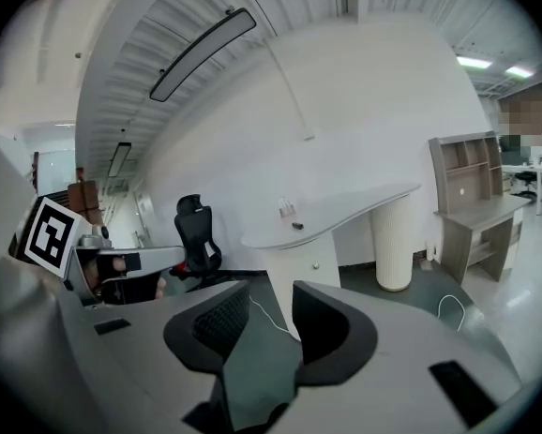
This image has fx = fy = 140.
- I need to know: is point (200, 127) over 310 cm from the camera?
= no
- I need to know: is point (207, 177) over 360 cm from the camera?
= no
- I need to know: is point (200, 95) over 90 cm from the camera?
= yes
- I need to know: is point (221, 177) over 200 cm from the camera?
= no
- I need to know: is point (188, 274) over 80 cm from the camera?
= yes
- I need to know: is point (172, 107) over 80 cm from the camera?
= yes
